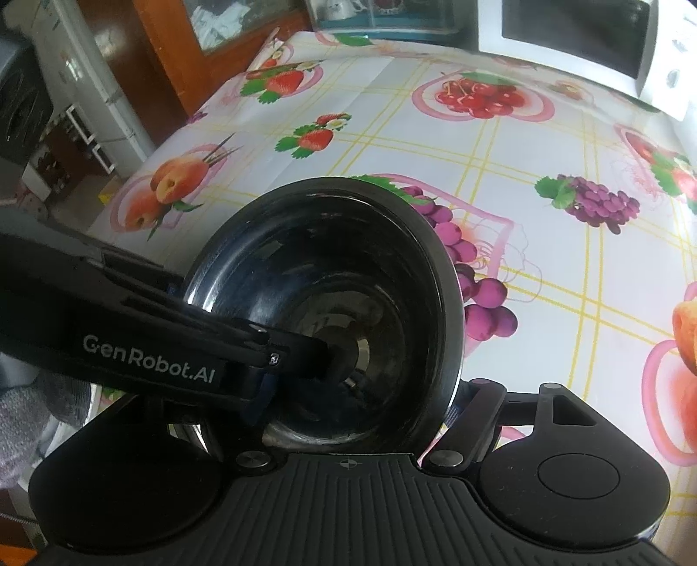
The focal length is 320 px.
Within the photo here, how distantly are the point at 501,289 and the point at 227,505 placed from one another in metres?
0.21

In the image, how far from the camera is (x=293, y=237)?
0.445 ft

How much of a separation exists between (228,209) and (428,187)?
0.629ft

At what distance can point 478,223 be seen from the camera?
0.24 meters

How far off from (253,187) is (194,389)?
0.28 m

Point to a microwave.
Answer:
(566,34)

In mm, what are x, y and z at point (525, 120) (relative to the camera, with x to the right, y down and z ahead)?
(202, -194, 302)

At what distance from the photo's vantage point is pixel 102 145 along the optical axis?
1120mm

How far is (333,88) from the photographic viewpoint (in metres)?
0.40

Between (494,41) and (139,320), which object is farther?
(494,41)

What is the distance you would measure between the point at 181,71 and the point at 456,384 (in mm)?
648

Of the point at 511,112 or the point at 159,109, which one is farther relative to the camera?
the point at 159,109

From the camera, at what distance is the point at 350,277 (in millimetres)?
141

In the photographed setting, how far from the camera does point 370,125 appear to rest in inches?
13.16

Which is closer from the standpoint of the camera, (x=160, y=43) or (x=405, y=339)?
(x=405, y=339)

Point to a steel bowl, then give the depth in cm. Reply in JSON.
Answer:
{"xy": [348, 243], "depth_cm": 13.0}

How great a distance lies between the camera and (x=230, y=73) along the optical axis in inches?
21.01

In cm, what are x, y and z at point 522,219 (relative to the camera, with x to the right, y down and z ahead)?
(13.9, -5.6, 23.4)

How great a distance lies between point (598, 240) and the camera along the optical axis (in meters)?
0.21
